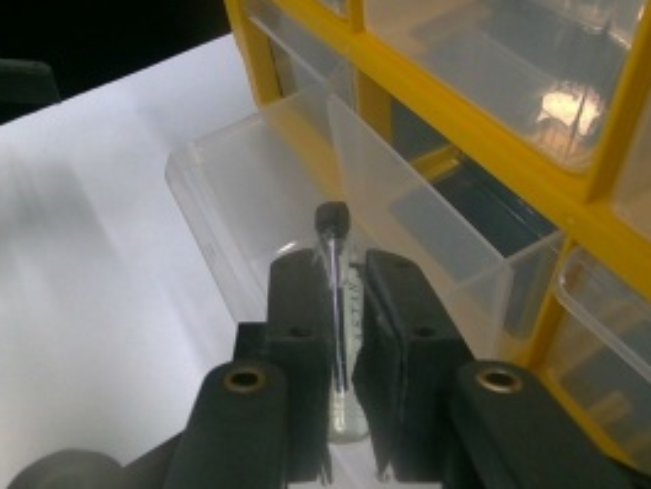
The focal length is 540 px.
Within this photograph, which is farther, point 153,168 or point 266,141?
point 153,168

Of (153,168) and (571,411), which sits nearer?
(571,411)

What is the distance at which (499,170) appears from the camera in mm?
170

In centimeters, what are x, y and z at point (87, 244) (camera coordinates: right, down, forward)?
(-15.4, 0.0, 33.5)

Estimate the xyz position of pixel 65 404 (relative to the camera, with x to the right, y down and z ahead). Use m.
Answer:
(-0.133, 0.082, 0.262)

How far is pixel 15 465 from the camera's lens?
0.244 m

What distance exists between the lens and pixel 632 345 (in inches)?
5.77

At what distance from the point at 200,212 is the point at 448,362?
13.7 cm

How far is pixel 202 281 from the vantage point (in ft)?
0.994

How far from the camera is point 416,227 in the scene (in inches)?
8.38

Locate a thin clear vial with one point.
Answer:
(337, 337)

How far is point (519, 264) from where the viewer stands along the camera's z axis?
159mm

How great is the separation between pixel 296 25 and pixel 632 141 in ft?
0.599

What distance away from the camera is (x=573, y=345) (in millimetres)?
192

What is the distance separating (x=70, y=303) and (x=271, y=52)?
20.1 centimetres

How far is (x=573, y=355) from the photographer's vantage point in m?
0.195

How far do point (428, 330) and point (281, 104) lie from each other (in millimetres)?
173
